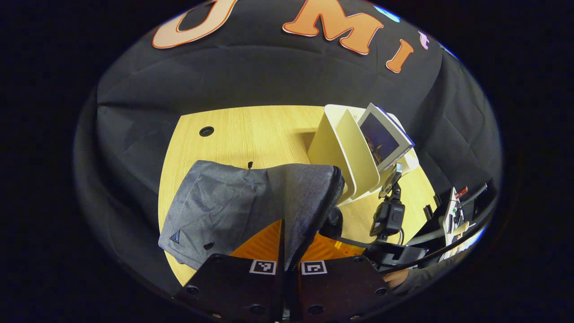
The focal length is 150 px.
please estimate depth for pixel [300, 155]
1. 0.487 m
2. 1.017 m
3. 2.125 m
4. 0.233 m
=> 1
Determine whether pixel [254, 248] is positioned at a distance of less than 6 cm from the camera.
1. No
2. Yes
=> 1
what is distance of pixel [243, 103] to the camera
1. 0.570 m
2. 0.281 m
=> 1
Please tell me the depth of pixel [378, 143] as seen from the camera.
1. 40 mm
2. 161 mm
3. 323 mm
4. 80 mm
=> 3
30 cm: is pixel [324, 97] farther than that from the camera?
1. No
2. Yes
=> 2
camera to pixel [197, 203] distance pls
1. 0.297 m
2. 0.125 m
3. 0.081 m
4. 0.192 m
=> 1
